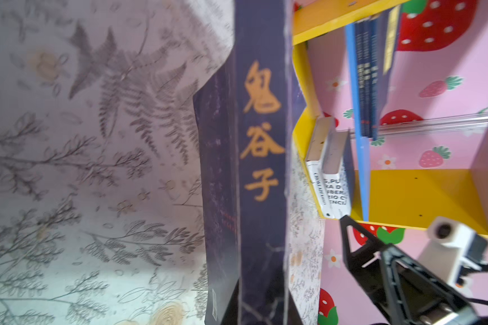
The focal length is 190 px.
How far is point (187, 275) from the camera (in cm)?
20.5
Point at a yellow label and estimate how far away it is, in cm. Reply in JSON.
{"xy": [394, 13], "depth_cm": 30.1}
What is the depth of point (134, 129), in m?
0.161
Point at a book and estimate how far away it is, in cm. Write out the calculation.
Pixel: (325, 127)
Edges: (319, 204), (320, 118)
Size in the image = sqrt((320 - 319)^2 + (204 - 118)^2) = 86 px
Actual size ≈ 24.3 cm
Distance = focal length * actual size / size in the image = 190 * 24.3 / 86 = 53.7 cm
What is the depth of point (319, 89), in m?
0.637
